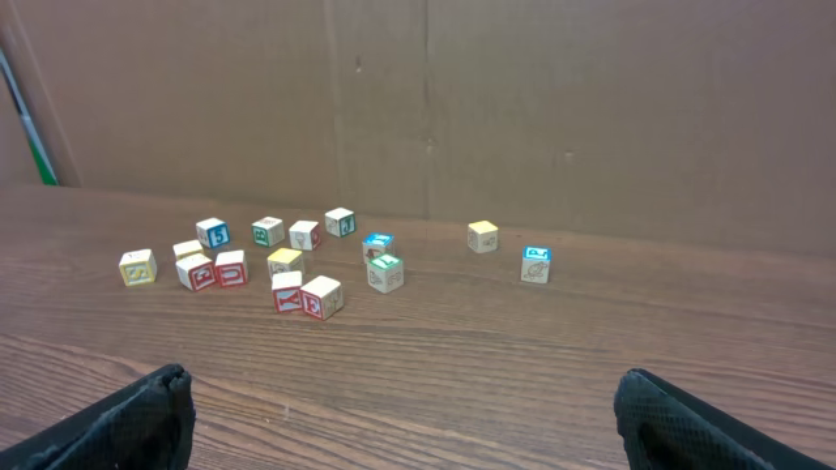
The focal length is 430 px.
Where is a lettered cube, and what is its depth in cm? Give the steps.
Location: (137, 265)
Endpoints: (135, 250), (140, 284)
Size in pixels = √((140 - 135)² + (284 - 250)²) = 34 px
Actual size ≈ 4.0 cm
Depth = focal length · actual size / size in pixels = 430 · 4.0 / 34 = 50.6 cm
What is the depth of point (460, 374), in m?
0.35
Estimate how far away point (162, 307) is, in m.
0.45
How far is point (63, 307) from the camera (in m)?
0.46
